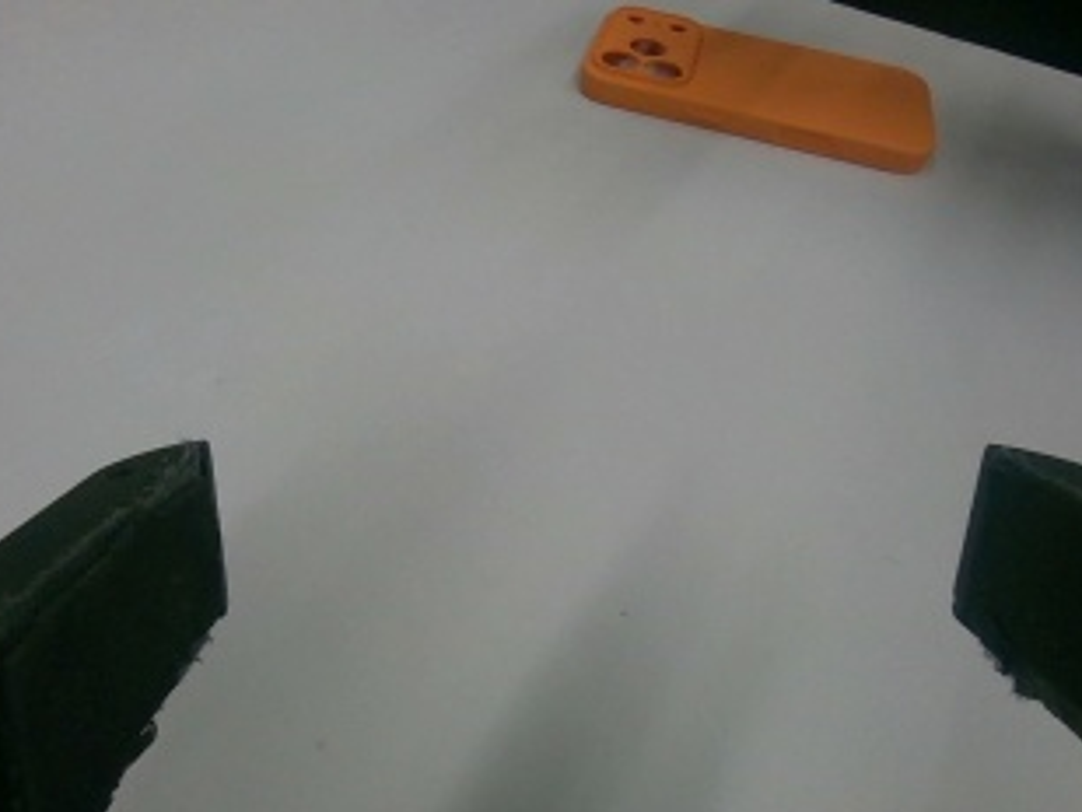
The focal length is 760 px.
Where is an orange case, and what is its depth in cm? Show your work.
Position in the image: (758, 89)
Endpoints: (591, 48), (932, 128)
Size in pixels = √((932 - 591)² + (128 - 48)²) = 350 px
Physical size ≈ 15.1 cm
Distance = focal length · physical size / size in pixels = 760 · 15.1 / 350 = 32.8 cm
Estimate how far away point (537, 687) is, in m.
0.17
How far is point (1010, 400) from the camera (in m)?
0.24
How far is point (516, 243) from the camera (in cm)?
26.4
